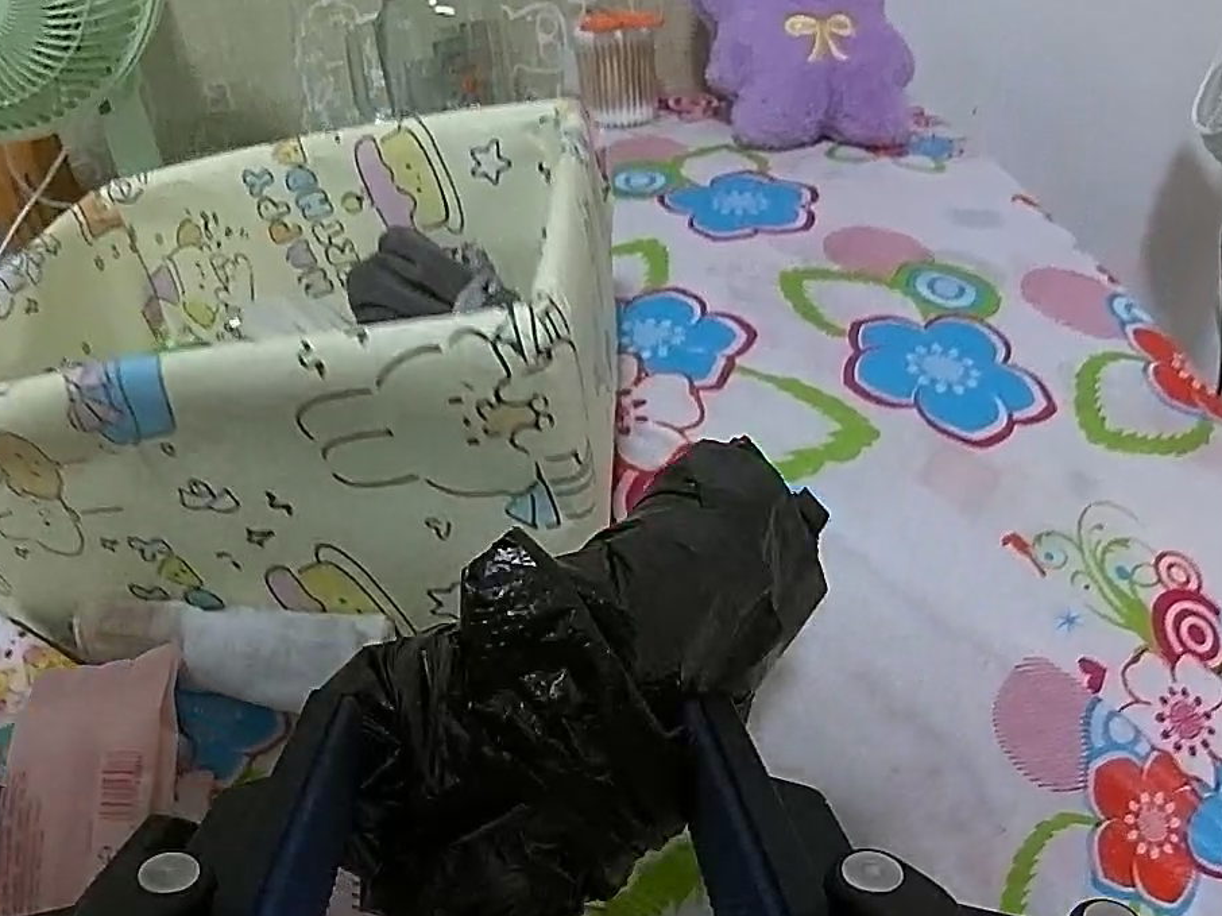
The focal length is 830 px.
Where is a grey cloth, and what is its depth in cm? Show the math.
Position in the image: (412, 274)
Edge pixels: (347, 279), (490, 261)
Size in the image = √((490 − 347)² + (279 − 261)²) = 144 px
True size ≈ 5.0 cm
Distance from the camera = focal length × true size / size in the image = 830 × 5.0 / 144 = 28.8 cm
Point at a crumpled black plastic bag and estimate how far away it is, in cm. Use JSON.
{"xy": [564, 673], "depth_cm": 10.5}
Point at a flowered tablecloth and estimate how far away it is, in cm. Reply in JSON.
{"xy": [996, 524], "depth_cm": 22.0}
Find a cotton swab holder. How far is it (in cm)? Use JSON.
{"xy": [615, 66], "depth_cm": 50.6}
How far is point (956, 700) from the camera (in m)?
0.181
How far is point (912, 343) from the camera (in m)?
0.294
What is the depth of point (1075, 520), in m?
0.215
